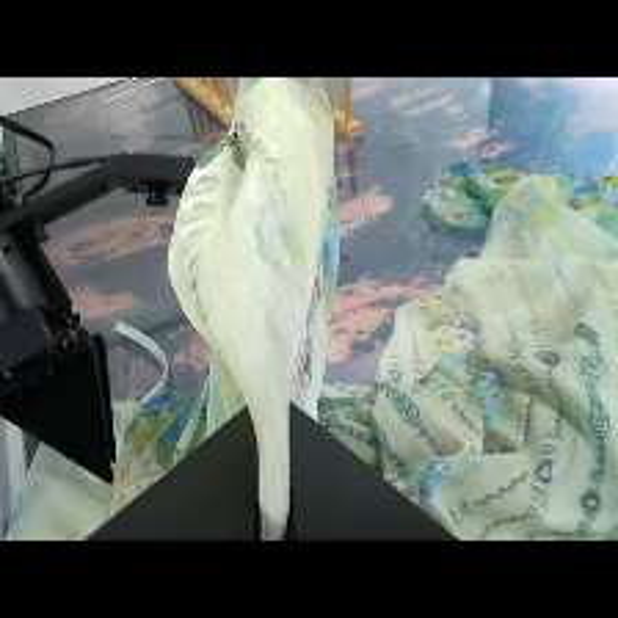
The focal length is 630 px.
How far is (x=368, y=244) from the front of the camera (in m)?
0.68

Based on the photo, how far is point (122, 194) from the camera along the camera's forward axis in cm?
81.7

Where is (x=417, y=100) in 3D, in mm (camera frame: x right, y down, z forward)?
(203, -328, 859)

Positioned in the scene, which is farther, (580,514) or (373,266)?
(373,266)

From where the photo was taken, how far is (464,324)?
0.58 metres

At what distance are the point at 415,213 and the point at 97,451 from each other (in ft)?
1.51

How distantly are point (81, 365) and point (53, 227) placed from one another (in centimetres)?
48.9

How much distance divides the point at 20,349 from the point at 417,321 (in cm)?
36.7

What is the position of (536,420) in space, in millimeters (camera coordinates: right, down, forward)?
(203, 59, 479)

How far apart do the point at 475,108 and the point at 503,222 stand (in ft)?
0.93

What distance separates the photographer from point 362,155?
789mm

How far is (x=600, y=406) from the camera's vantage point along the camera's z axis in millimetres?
466

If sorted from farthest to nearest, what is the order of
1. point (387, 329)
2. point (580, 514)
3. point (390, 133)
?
1. point (390, 133)
2. point (387, 329)
3. point (580, 514)

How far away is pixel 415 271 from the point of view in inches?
25.06

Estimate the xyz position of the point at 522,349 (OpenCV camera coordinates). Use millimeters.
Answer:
(212, 5, 528)

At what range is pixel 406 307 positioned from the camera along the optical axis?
606 millimetres

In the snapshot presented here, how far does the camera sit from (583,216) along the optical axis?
0.61 metres

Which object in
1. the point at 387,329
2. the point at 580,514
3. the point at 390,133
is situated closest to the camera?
the point at 580,514

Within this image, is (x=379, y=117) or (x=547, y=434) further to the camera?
(x=379, y=117)

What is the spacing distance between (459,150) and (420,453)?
0.45m

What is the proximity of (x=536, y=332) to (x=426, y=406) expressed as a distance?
0.13 metres

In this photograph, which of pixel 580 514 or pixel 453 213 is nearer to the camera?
pixel 580 514

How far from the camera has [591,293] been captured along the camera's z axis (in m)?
0.54
